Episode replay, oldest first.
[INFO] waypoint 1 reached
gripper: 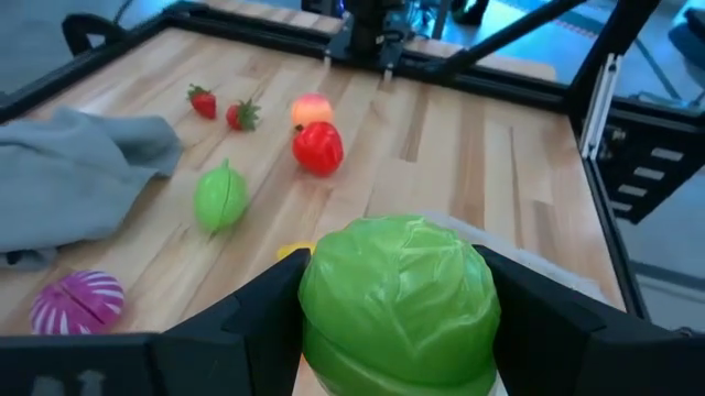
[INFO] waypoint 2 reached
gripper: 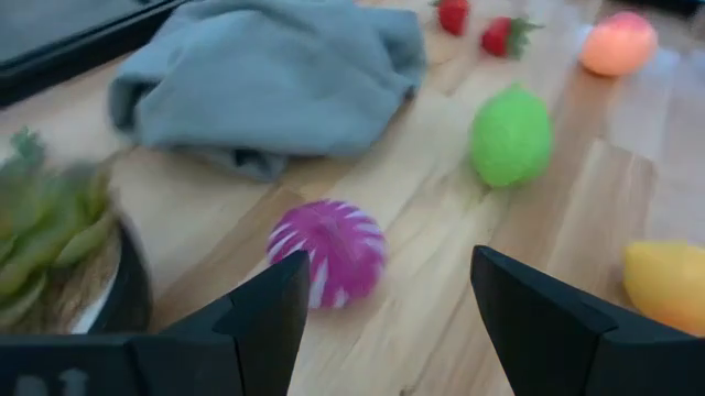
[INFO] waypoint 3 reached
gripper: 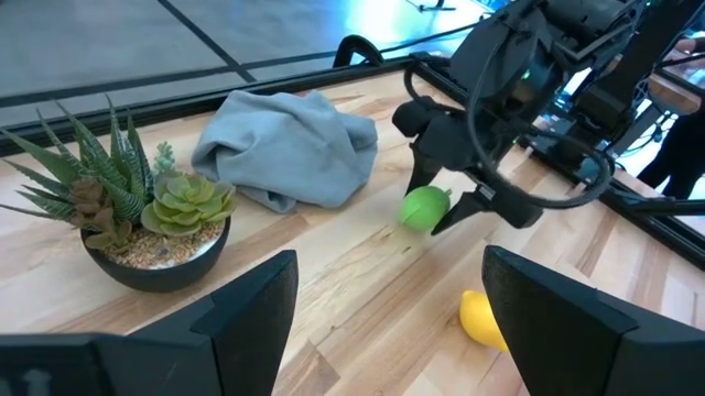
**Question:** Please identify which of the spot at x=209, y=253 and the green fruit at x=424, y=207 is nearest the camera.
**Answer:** spot at x=209, y=253

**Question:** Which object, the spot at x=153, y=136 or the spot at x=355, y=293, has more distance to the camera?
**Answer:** spot at x=153, y=136

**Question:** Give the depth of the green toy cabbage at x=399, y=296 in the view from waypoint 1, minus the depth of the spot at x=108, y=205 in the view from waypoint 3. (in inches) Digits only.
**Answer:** -6.3

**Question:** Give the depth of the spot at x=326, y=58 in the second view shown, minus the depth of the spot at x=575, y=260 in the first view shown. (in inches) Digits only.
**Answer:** -6.2

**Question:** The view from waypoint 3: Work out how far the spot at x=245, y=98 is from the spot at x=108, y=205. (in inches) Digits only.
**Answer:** 10.2

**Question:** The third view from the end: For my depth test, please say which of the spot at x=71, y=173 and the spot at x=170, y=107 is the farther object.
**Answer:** spot at x=170, y=107

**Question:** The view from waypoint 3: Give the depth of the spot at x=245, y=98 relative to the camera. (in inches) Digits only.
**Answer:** 17.8

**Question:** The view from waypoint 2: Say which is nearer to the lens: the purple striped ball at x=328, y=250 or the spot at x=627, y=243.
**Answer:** purple striped ball at x=328, y=250

